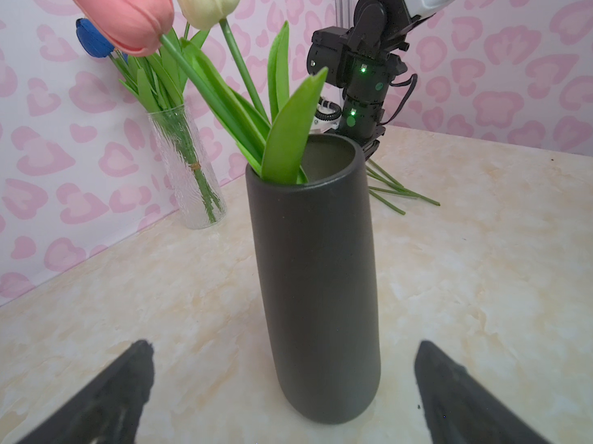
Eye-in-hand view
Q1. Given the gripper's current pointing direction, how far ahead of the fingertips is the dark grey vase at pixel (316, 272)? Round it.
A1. 0.06 m

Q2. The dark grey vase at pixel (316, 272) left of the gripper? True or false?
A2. false

